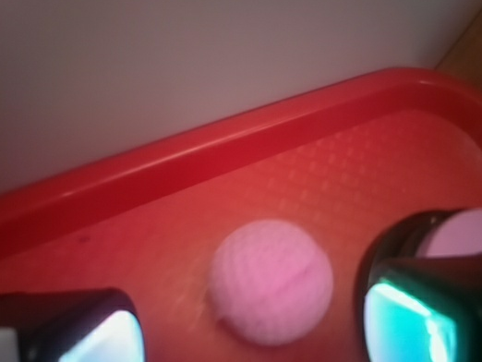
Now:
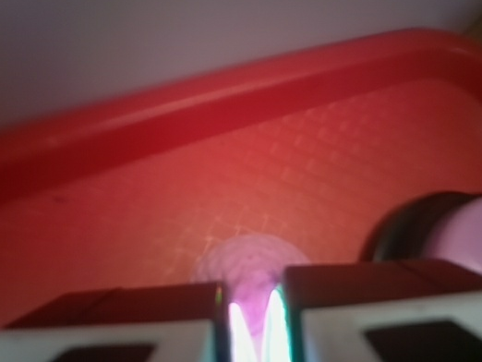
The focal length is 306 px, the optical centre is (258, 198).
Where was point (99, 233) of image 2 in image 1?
[118, 267]
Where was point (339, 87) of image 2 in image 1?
[324, 125]
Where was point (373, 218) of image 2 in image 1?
[366, 239]
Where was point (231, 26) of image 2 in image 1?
[225, 83]
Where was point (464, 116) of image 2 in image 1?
[445, 140]
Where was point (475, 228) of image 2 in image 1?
[453, 239]
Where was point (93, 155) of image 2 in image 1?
[112, 199]
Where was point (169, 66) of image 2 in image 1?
[174, 120]
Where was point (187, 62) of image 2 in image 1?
[190, 115]
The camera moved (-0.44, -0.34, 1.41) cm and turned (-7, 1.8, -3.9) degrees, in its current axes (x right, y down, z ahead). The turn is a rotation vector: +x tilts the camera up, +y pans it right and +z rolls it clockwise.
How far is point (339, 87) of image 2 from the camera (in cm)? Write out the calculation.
Match in image 1: (324, 125)
Lens distortion: small
With the camera's turn undone = (324, 125) rotated by (7, -1.8, 3.9) degrees = (322, 89)
Shift in x = 322 - 339 = -17 px
Pixels from centre = 322 - 258 = 64 px
Depth = (focal length · move right - pixels from centre · move ahead) / shift = (306 · (-0.44) - 64 · 1.41) / (-17) = (-134.64 - 90.24) / (-17) = -224.88 / (-17) = 13.2 cm
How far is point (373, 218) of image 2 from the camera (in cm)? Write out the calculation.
Match in image 1: (366, 239)
Lens distortion: small
With the camera's turn undone = (366, 239) rotated by (7, -1.8, 3.9) degrees = (353, 208)
Shift in x = 353 - 373 = -20 px
Pixels from centre = 353 - 258 = 95 px
Depth = (focal length · move right - pixels from centre · move ahead) / shift = (306 · (-0.44) - 95 · 1.41) / (-20) = (-134.64 - 133.95) / (-20) = -268.59 / (-20) = 13.4 cm
